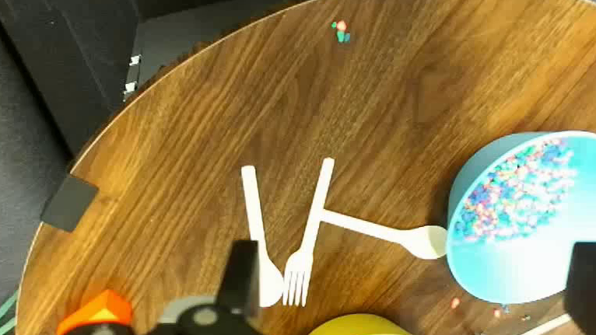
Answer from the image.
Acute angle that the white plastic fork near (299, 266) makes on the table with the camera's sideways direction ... 80°
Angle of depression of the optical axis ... 60°
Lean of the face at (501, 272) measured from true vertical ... 25°
